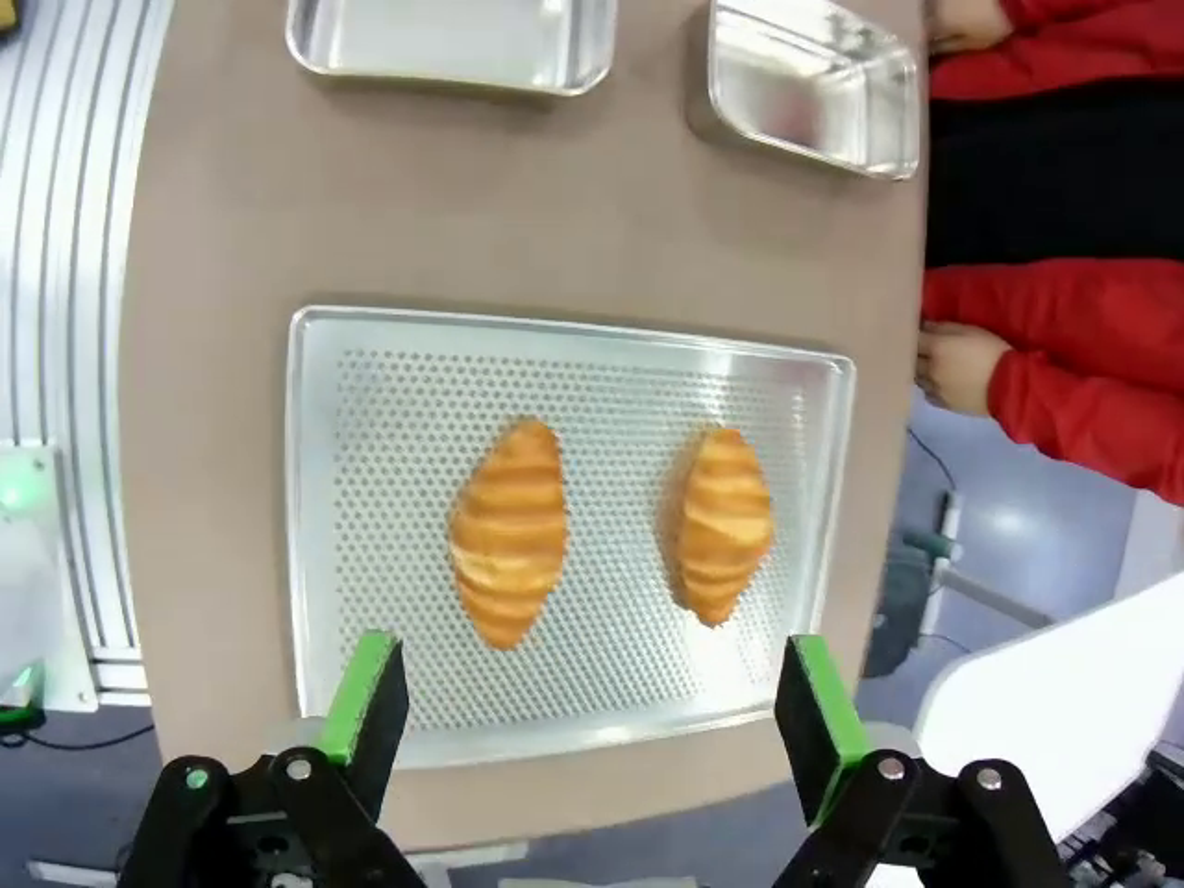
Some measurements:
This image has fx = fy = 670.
Q1. Point to a golden-brown croissant.
A1. 509,530

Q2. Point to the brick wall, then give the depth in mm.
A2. Not in frame

Q3. Locate a perforated silver metal tray and estimate the distance from the camera (mm).
A3. 370,380, 385mm

